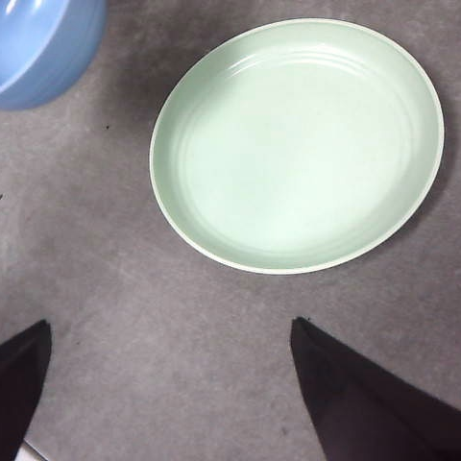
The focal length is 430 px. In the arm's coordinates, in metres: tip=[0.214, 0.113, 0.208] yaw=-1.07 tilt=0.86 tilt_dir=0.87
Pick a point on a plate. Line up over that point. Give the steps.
Plate: pixel (298, 144)
Going straight down, the gripper lands at: (277, 383)
Error right in the picture ≈ 0.032 m
Error up in the picture ≈ 0.168 m
Picture right, in the arm's axes = (cos(yaw), sin(yaw)) = (cos(-1.07), sin(-1.07)) = (0.480, -0.877)
Picture up, in the arm's axes = (-sin(yaw), cos(yaw)) = (0.877, 0.480)
Move = error right × picture right + error up × picture up = 0.032 × (0.480, -0.877) + 0.168 × (0.877, 0.480) = (0.163, 0.053) m
New position = tip + move = (0.214, 0.113) + (0.163, 0.053) = (0.377, 0.166) m
Distance to move = √(0.163² + 0.053²) = 0.171 m
Lined up before moving (within 0.02 m)? 0.171 ≥ 0.02, so no
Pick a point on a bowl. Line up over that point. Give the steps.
Bowl: pixel (14, 43)
Going straight down, the gripper lands at: (277, 383)
Error right in the picture ≈ -0.167 m
Error up in the picture ≈ 0.247 m
Picture right, in the arm's axes = (cos(yaw), sin(yaw)) = (cos(-1.07), sin(-1.07)) = (0.480, -0.877)
Picture up, in the arm's axes = (-sin(yaw), cos(yaw)) = (0.877, 0.480)
Move = error right × picture right + error up × picture up = -0.167 × (0.480, -0.877) + 0.247 × (0.877, 0.480) = (0.136, 0.265) m
New position = tip + move = (0.214, 0.113) + (0.136, 0.265) = (0.350, 0.378) m
Distance to move = √(0.136² + 0.265²) = 0.298 m
Lined up before moving (within 0.02 m)? 0.298 ≥ 0.02, so no
